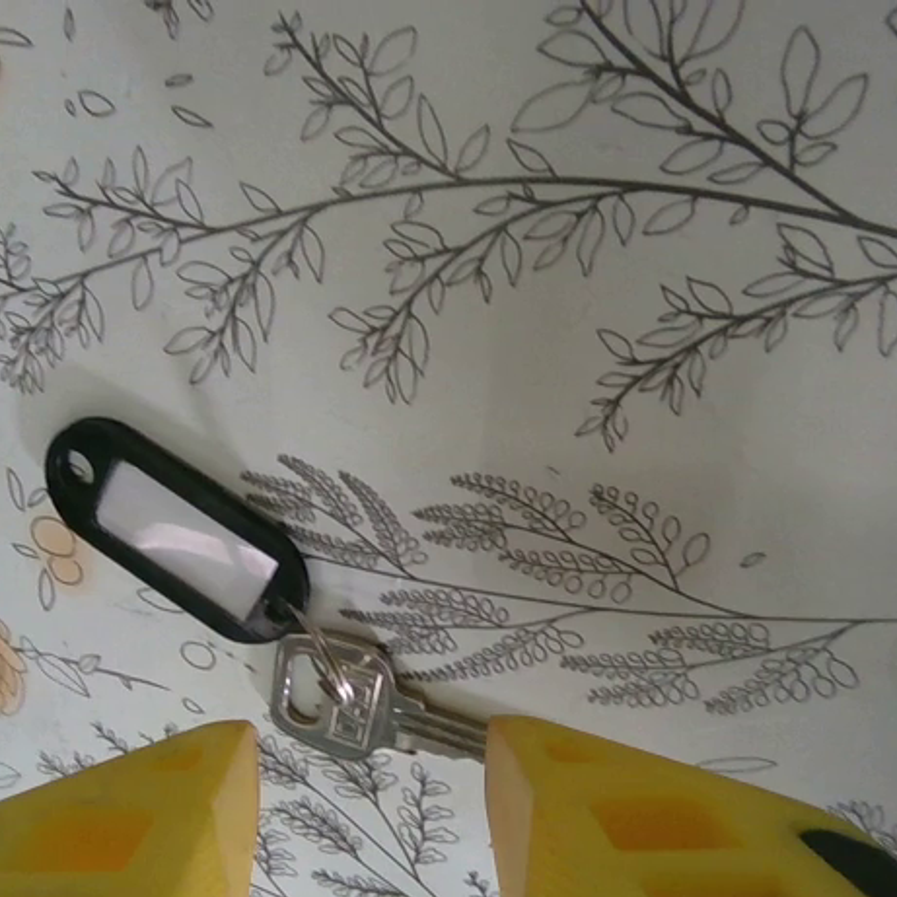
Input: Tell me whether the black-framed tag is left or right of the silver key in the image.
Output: left
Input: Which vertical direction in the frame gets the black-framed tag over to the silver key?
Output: down
